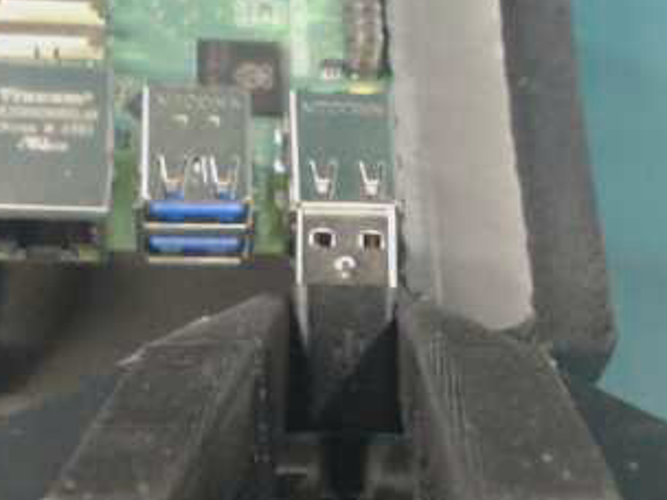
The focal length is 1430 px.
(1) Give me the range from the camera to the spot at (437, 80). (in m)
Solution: 0.197 m
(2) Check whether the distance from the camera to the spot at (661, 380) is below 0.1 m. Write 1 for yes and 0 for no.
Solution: 0
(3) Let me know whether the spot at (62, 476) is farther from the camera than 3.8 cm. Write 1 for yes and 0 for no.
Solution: 1
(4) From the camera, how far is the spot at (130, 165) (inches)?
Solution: 7.3 in
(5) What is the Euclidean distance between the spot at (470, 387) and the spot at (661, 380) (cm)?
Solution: 13.2 cm
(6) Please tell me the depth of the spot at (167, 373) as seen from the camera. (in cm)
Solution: 12.1 cm
